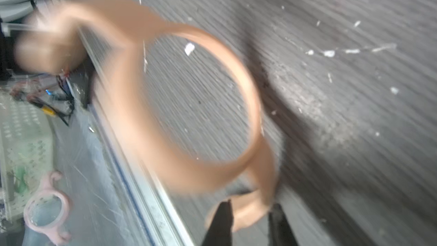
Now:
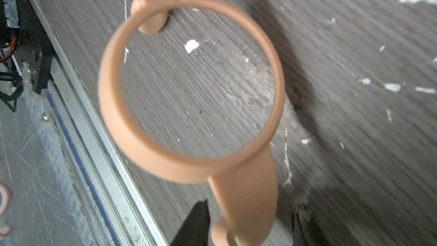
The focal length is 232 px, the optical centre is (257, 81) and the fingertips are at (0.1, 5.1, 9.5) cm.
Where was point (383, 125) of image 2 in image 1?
[326, 86]
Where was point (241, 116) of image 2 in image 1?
[228, 100]
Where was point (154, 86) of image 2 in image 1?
[166, 87]
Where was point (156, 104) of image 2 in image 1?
[168, 102]
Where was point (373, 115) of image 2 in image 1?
[318, 79]
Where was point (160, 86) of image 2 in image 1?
[170, 86]
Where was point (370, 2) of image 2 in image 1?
out of view
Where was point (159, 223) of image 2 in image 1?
[178, 208]
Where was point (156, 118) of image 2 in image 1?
[169, 114]
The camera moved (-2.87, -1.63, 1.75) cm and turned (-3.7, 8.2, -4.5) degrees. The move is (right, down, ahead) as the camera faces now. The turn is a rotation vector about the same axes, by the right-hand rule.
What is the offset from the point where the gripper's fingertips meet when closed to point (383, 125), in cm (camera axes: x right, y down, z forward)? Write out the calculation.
Same point in image 1: (326, 86)
Lens distortion: small
With the camera's turn undone = (326, 86) rotated by (3.7, -8.2, 4.5) degrees = (291, 75)
Shift in x = 291 - 383 = -92 px
Pixels from centre = 291 - 257 = 34 px
Depth = (focal length * move right - pixels from centre * move ahead) / shift = (232 * (-2.87) - 34 * 1.75) / (-92) = (-665.84 - 59.5) / (-92) = -725.34 / (-92) = 7.9 cm
Right of the camera = (x - centre x) * depth / focal length = (383 - 257) * 7.9 / 232 = 4.3 cm
Down from the camera = (y - centre y) * depth / focal length = (125 - 81) * 7.9 / 232 = 1.5 cm
Offset = (right, down, depth) - fingertips = (4.3, 1.5, 7.9) - (0.1, 5.1, 9.5) = (4.2, -3.6, -1.6) cm
Between the fingers? no
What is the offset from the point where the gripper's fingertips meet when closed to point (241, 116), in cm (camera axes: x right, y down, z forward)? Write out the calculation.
Same point in image 1: (228, 100)
Lens distortion: small
With the camera's turn undone = (228, 100) rotated by (3.7, -8.2, 4.5) degrees = (193, 82)
Shift in x = 193 - 241 = -48 px
Pixels from centre = 193 - 257 = -64 px
Depth = (focal length * move right - pixels from centre * move ahead) / shift = (232 * (-2.87) - (-64) * 1.75) / (-48) = (-665.84 - (-112)) / (-48) = -553.84 / (-48) = 11.5 cm
Right of the camera = (x - centre x) * depth / focal length = (241 - 257) * 11.5 / 232 = -0.8 cm
Down from the camera = (y - centre y) * depth / focal length = (116 - 81) * 11.5 / 232 = 1.7 cm
Offset = (right, down, depth) - fingertips = (-0.8, 1.7, 11.5) - (0.1, 5.1, 9.5) = (-0.9, -3.4, 2.0) cm
Between the fingers? no
